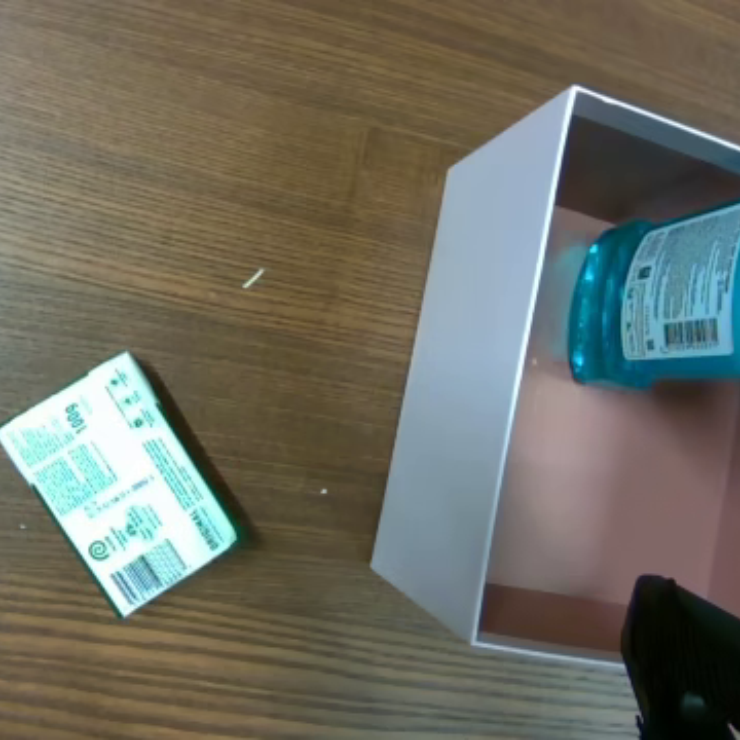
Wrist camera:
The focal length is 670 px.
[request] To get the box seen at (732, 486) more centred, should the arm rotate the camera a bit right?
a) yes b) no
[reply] a
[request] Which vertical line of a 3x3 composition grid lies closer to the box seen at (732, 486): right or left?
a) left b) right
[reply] b
